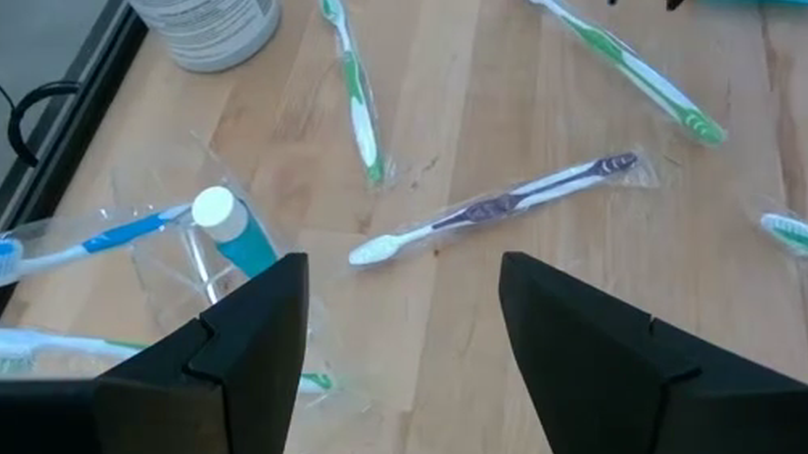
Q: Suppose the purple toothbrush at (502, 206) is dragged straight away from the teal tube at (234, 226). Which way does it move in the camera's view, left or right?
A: right
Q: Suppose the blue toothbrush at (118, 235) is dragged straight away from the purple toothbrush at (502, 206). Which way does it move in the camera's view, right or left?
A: left
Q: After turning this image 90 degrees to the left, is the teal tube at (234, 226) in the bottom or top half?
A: bottom
